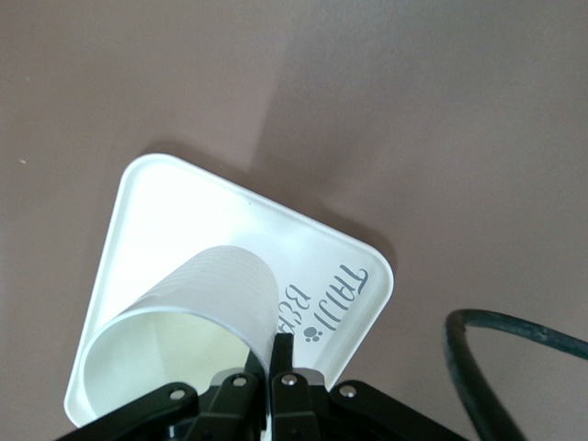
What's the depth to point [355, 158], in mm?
Close to 253 millimeters.

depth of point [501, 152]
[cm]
Looks like 24.0 centimeters.

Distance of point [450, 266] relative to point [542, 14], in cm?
Estimated: 17.3 centimeters.

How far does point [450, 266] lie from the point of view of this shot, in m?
I'd say 0.271 meters.

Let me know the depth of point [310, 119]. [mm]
I'd say 247 millimeters.

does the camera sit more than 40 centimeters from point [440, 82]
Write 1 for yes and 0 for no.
0

